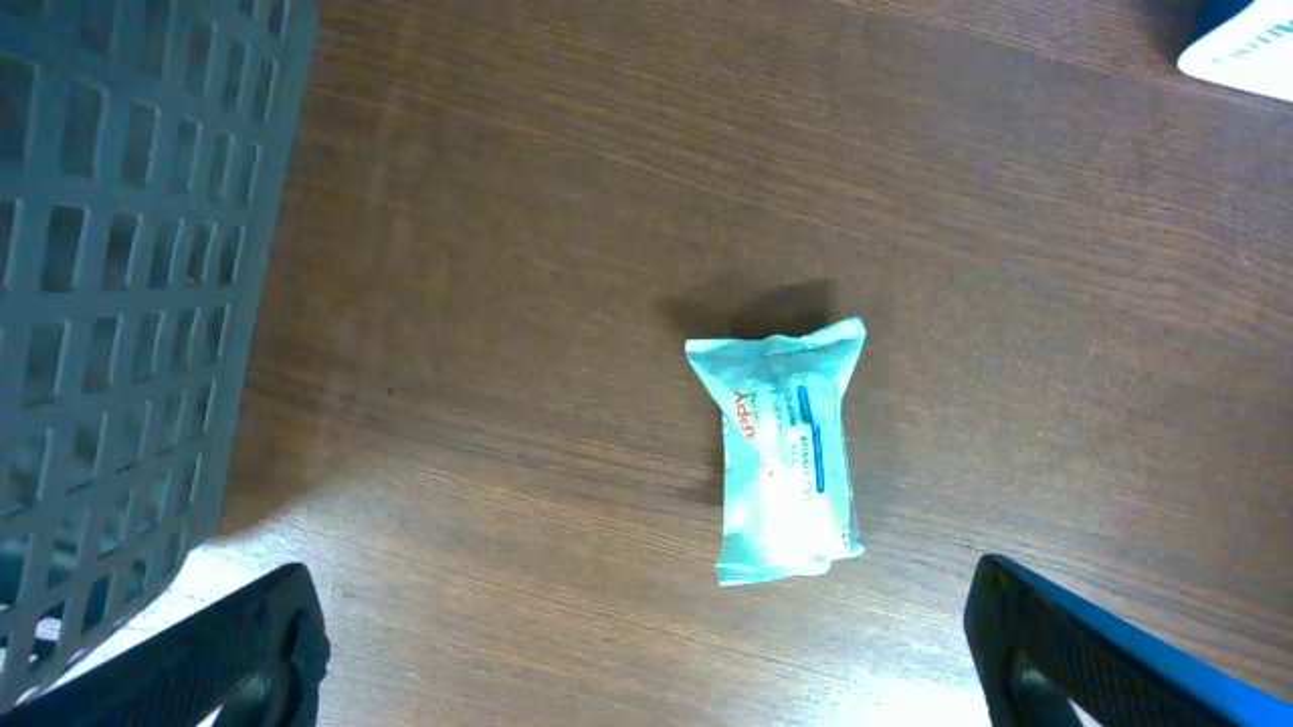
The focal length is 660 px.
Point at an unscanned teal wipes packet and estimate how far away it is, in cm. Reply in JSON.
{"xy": [788, 449], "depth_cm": 30.8}
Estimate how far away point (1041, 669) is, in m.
0.077
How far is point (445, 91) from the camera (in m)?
0.334
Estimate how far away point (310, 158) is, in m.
0.339
